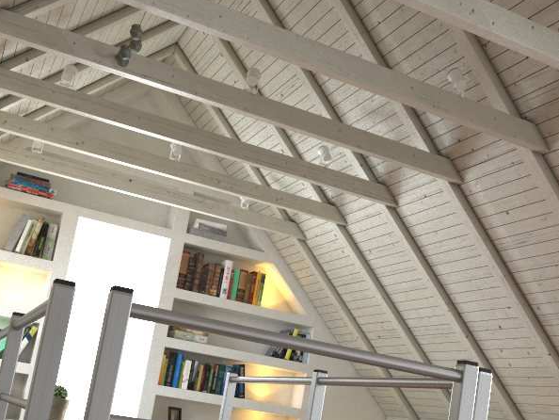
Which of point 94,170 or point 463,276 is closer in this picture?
point 463,276

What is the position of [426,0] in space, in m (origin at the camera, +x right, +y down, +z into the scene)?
(0.42, -0.59, 2.38)

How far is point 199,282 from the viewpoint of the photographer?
5698 mm

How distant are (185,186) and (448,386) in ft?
13.9

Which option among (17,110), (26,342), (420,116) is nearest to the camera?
(420,116)

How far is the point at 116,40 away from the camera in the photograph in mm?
4527

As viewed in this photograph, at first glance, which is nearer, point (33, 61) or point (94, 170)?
point (33, 61)

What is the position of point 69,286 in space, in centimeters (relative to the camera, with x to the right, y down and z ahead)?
(-32, 12, 131)

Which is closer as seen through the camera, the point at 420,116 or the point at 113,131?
the point at 420,116

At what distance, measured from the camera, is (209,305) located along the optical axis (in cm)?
568

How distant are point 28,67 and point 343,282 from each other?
7.56 feet

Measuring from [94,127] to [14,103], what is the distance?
1.43m

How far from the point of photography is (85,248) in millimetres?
5738

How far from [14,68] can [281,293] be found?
282 centimetres

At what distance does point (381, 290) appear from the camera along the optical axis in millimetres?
4946

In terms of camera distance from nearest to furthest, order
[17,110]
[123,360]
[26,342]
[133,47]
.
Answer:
1. [133,47]
2. [17,110]
3. [26,342]
4. [123,360]

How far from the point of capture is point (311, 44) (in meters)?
2.91

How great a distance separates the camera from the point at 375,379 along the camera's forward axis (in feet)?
6.43

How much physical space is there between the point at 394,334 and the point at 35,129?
2418mm

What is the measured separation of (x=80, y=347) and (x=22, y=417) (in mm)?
693

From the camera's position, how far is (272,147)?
16.8ft

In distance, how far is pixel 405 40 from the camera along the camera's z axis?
361cm

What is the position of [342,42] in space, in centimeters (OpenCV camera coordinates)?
(30, -78, 399)
